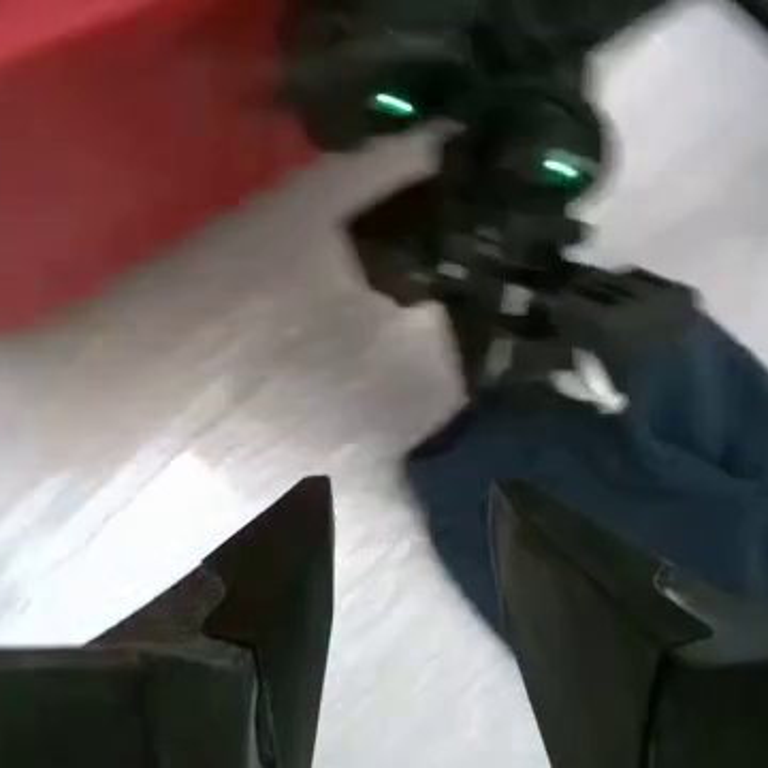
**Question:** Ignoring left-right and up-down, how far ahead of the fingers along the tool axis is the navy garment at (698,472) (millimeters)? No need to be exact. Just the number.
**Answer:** 290

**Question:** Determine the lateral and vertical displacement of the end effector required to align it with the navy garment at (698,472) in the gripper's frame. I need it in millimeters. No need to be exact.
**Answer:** 208 to the right, 139 down

